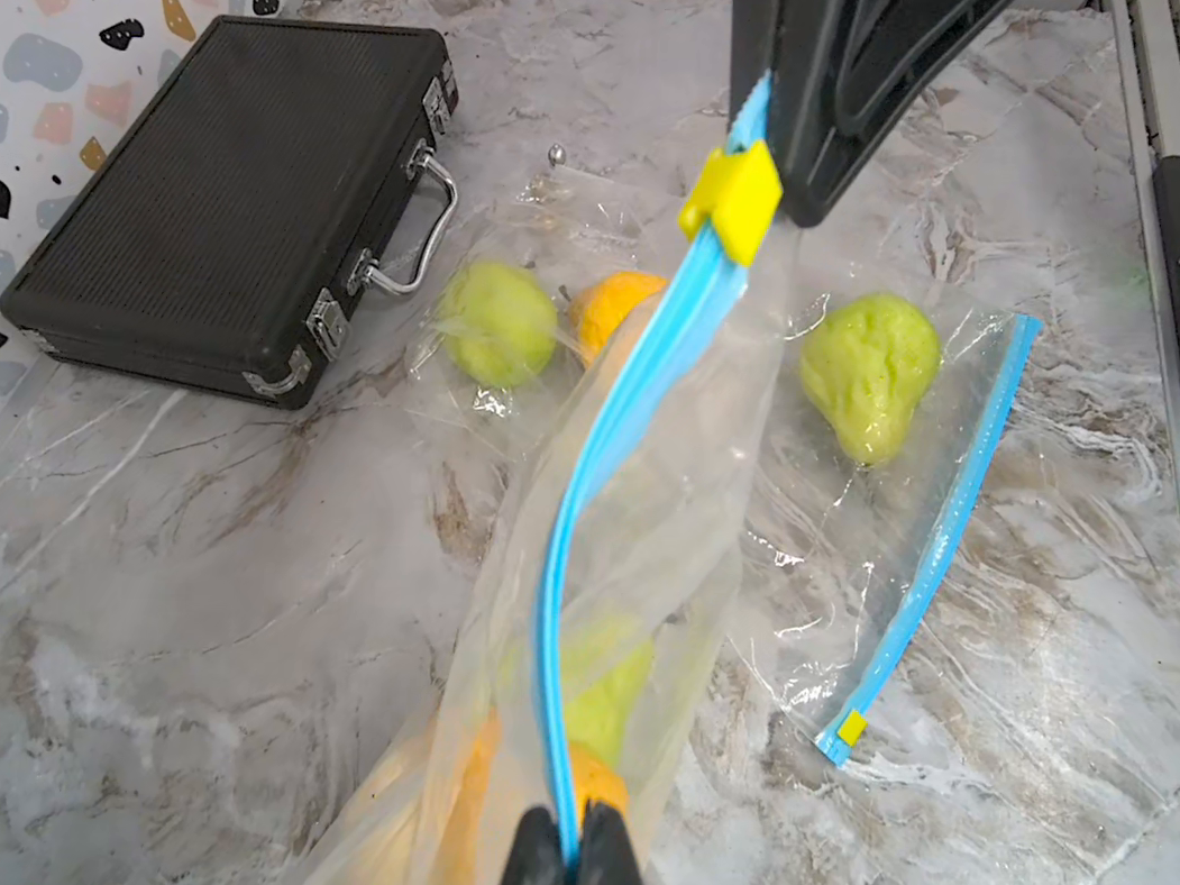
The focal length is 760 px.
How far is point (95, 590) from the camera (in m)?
0.441
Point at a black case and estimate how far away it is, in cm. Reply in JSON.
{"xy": [189, 271], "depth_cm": 47.4}
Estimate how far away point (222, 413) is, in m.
0.495
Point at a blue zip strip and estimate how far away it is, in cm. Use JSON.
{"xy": [960, 500], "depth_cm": 40.5}
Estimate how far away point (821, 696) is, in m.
0.372
